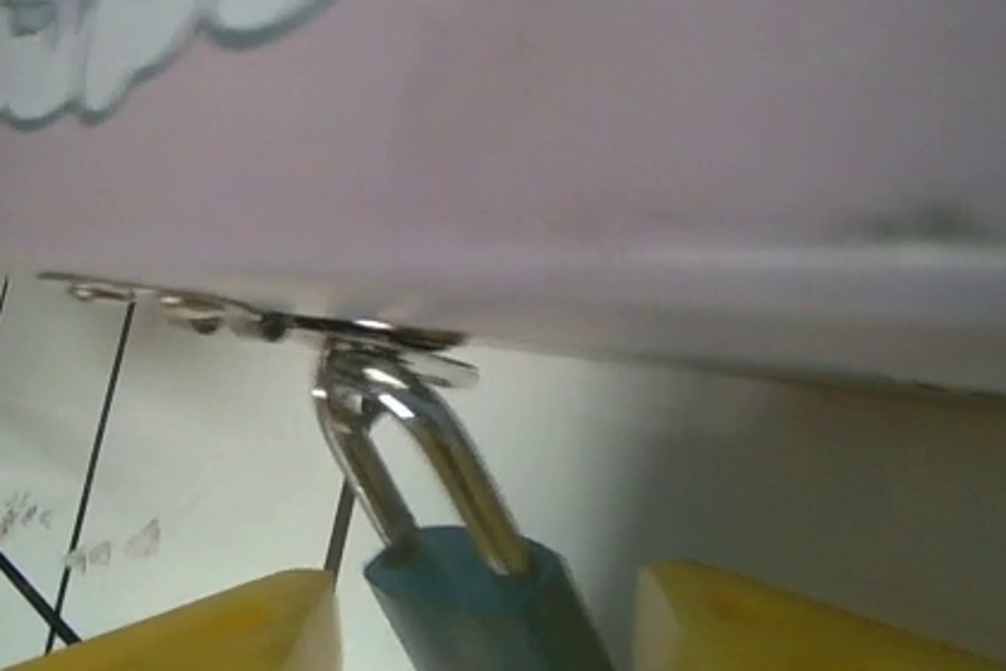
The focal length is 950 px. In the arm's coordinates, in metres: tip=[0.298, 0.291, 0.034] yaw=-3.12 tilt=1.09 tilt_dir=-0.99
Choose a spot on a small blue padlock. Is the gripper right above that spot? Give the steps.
Small blue padlock: pixel (504, 650)
Where the gripper would land: (487, 613)
Error right in the picture ≈ 0.009 m
Error up in the picture ≈ -0.003 m
Picture right, in the arm's axes = (cos(yaw), sin(yaw)) = (cos(-3.12), sin(-3.12)) = (-1.000, -0.022)
Picture up, in the arm's axes = (-sin(yaw), cos(yaw)) = (0.022, -1.000)
Move = error right × picture right + error up × picture up = 0.009 × (-1.000, -0.022) + (-0.003) × (0.022, -1.000) = (-0.009, 0.003) m
Goal = tip + move = (0.298, 0.291) + (-0.009, 0.003) = (0.289, 0.294) m
Distance to move = √((-0.009)² + 0.003²) = 0.009 m
Lined up (within 0.02 m)? 0.009 < 0.02, so yes
